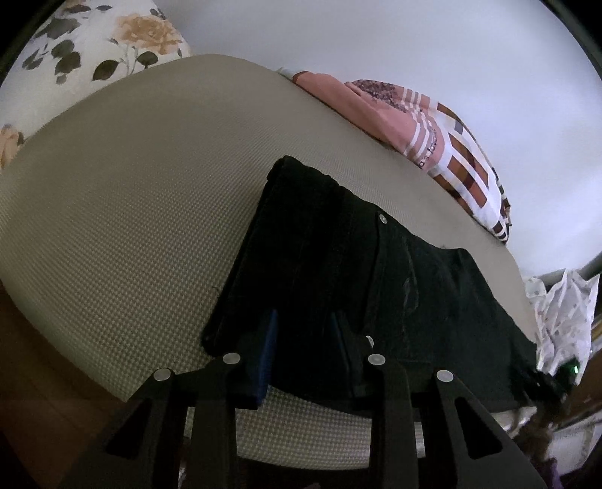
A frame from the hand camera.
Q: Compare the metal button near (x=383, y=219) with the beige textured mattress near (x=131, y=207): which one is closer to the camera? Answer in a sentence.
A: I'd say the beige textured mattress.
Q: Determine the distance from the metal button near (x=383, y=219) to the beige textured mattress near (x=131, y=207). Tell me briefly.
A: Just about 21.3 cm.
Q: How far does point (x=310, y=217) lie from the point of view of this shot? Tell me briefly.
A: 15.7 cm.
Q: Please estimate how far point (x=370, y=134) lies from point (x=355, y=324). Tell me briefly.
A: About 40.1 cm apart.
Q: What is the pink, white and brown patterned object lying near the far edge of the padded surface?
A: A patterned piece of fabric
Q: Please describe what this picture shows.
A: A black garment lies on a beige textured padded surface in front of a black gripper, with a pink, white and brown patterned cloth at the far edge, a floral fabric item in the upper left corner, and a crinkled white item at the right.
